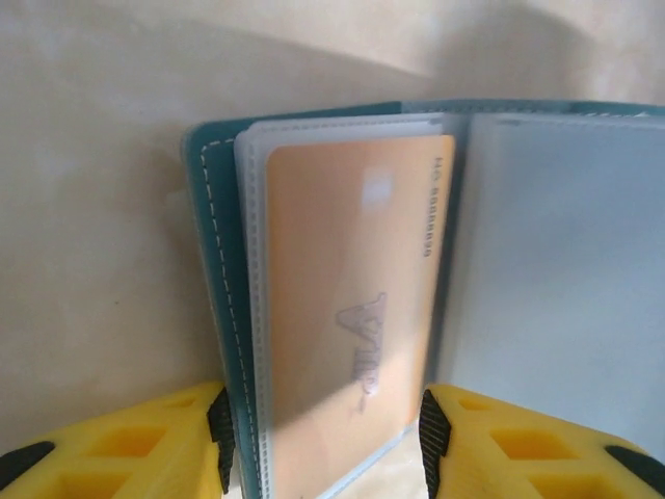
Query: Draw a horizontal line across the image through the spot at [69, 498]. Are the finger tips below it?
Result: No.
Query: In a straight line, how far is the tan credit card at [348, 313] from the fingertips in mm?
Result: Looks like 21 millimetres.
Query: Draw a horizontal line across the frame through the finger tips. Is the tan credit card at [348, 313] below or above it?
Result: The tan credit card at [348, 313] appears above the finger tips in the frame.
